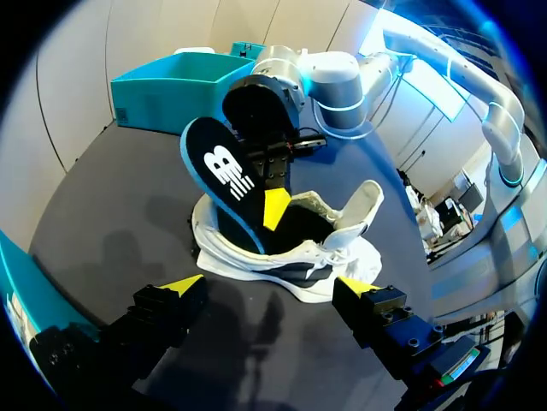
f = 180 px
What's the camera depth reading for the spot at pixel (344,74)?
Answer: Approx. 8.6 inches
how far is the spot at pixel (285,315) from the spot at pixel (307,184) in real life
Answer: Approx. 10.1 inches
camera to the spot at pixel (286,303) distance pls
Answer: Approx. 9.0 inches
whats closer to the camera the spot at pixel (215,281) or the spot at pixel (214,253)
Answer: The spot at pixel (214,253)
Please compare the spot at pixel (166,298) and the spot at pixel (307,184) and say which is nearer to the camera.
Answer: The spot at pixel (166,298)
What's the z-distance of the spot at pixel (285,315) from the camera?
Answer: Approx. 8.7 inches
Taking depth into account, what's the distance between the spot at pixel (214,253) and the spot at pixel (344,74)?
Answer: Approx. 12.8 inches
